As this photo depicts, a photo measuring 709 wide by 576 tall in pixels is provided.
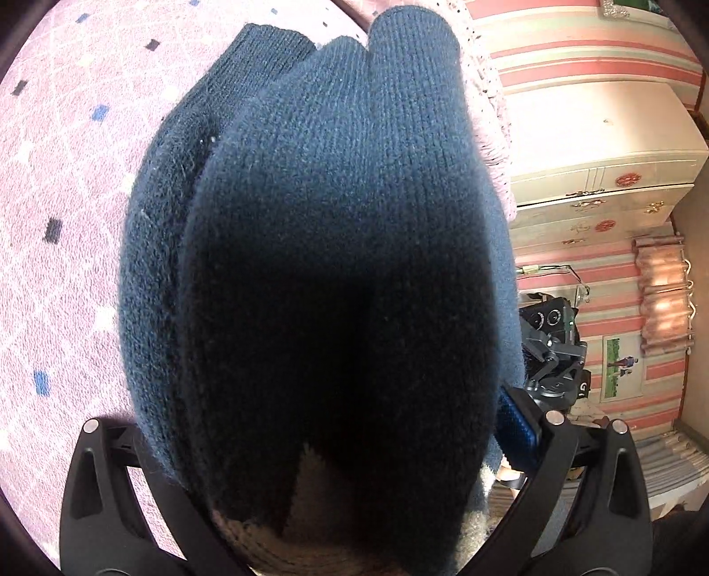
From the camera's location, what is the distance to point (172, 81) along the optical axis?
0.08 meters

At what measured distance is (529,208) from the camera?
1441 mm

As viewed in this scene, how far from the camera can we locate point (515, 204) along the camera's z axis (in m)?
1.04

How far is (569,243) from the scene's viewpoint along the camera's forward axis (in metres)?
1.88

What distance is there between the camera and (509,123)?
740mm

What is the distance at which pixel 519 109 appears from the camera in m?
1.13

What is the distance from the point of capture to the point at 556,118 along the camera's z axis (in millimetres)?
986

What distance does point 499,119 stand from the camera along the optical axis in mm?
684

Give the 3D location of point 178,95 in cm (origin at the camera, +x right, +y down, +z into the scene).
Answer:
(-8.2, -8.9, 8.5)

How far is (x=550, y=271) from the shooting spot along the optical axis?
2195mm

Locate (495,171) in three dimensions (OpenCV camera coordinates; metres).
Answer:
(0.412, -0.329, 0.678)
